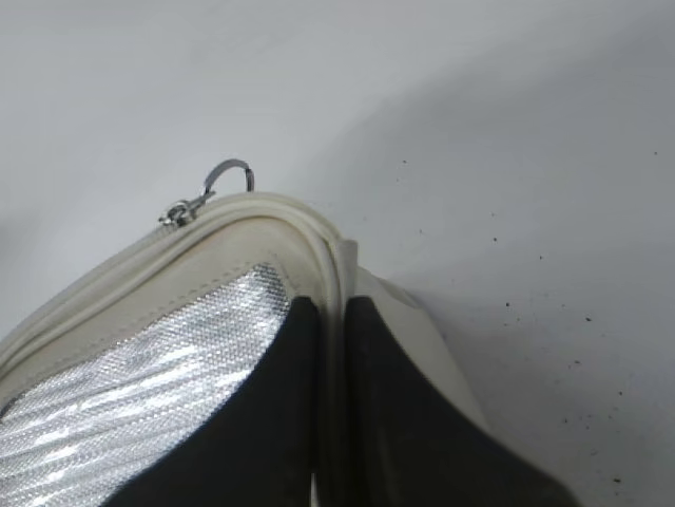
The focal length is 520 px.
Distance of the point at (654, 433) relative to the point at (557, 58)? I need it in inches. -> 5.6 inches
What's the z-distance of the point at (501, 256) from the camera? I need it in inches. -> 8.0 inches
Which is closer to the camera if you compare the point at (557, 58) and the point at (272, 92)? -> the point at (557, 58)
Let me check the distance from the point at (570, 210) to the point at (620, 59). I need it in inches. -> 2.4 inches
Which is nearer in depth, the point at (570, 210) or the point at (17, 75)? -> the point at (570, 210)
Find the distance between the point at (654, 433) and the camera. I need it in inches. -> 6.8 inches
distance camera the point at (620, 59)
I need it in inches. -> 7.8 inches
If you stretched a string from the point at (272, 92) straight to the point at (501, 256), how long would it be? I need it in inches. -> 5.5 inches
